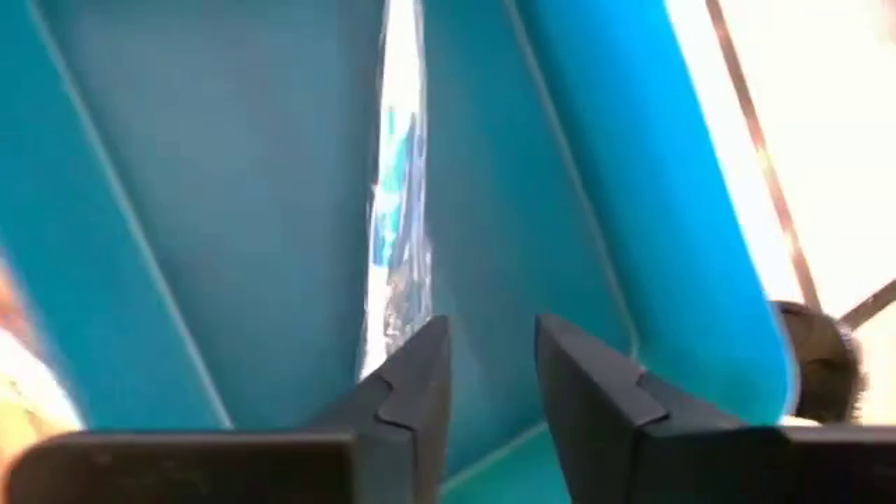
<question>my fingertips and the blue bin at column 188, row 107: how far apart (cm)?</question>
<answer>12.9</answer>
